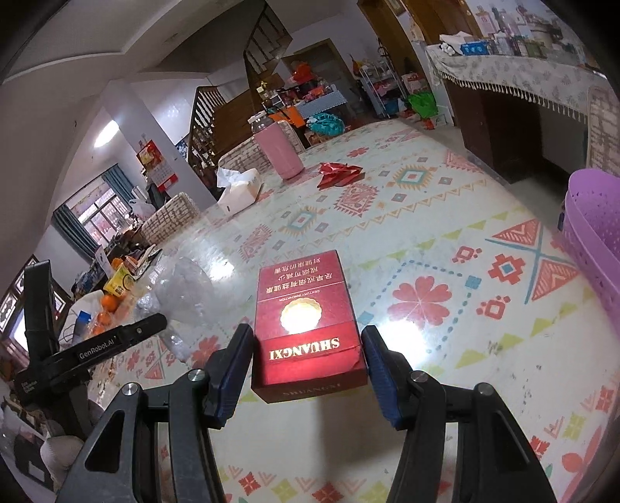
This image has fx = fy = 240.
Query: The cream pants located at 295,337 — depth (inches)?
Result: no cream pants visible
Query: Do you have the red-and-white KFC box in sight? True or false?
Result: false
